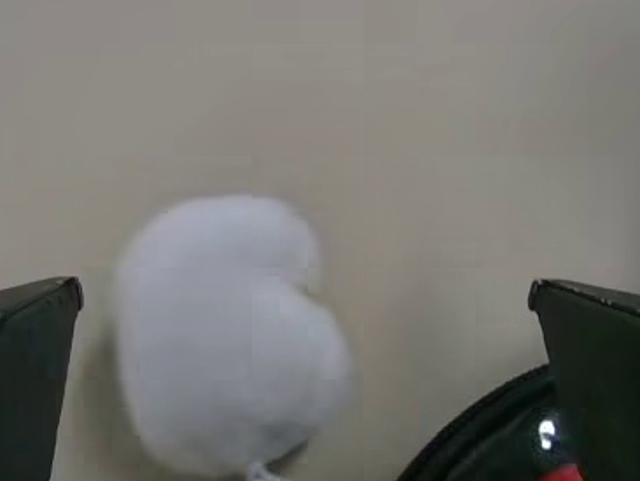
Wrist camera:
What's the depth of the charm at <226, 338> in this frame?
Estimated at 6.2 inches.
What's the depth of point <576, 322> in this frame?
Estimated at 3.8 inches.
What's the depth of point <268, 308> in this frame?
Estimated at 6.4 inches.
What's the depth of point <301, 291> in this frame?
Estimated at 6.7 inches.
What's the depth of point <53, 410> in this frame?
Estimated at 3.4 inches.
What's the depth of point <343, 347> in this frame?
Estimated at 6.4 inches.
